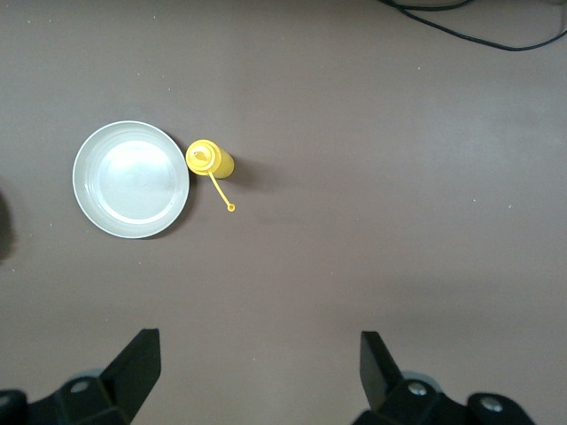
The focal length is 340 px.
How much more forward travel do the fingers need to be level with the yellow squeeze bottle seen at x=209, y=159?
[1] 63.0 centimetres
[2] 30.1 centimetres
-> 2
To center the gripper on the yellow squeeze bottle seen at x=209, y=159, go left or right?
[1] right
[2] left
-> 2
